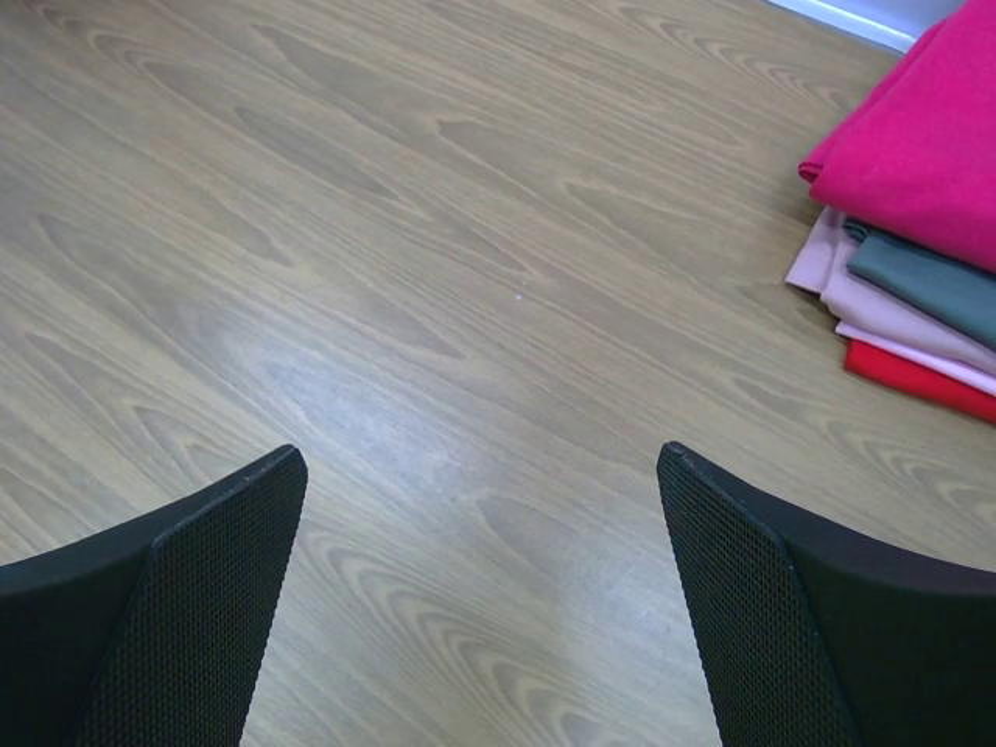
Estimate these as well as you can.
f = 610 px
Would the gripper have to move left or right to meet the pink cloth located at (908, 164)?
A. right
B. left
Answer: A
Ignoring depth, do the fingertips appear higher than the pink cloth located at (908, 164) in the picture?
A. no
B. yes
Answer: A
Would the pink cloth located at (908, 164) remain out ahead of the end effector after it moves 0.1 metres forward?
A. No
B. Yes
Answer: B
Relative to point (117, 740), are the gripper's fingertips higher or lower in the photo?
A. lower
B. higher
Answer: B
